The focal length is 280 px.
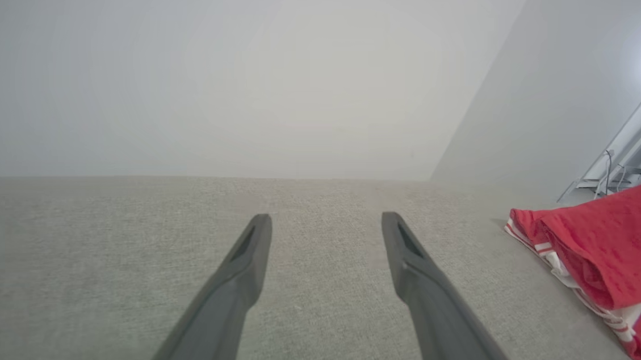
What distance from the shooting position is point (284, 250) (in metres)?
0.215

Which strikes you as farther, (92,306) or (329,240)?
(329,240)

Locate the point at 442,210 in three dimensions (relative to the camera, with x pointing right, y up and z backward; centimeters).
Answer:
(13.8, -3.5, -30.9)

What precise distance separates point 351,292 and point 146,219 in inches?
6.51

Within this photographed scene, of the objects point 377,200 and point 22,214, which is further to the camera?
point 377,200

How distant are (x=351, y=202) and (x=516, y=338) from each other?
17.2cm

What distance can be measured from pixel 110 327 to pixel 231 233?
91 millimetres

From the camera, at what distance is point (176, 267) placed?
0.187 m

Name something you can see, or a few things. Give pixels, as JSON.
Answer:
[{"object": "pale wall", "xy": [252, 74]}]

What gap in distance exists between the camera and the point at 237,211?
24.3 centimetres

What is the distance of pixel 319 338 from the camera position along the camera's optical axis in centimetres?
16.7

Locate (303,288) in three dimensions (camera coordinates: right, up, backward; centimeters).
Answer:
(-1.2, -7.4, -19.1)

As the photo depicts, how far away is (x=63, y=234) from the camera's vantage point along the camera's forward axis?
193mm

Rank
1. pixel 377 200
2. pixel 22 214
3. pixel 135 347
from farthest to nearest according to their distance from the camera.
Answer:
pixel 377 200 → pixel 22 214 → pixel 135 347

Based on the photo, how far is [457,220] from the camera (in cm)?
29.7

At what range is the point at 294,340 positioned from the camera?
163mm

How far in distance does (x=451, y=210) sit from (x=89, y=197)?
0.351 m

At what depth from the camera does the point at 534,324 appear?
20.8 cm
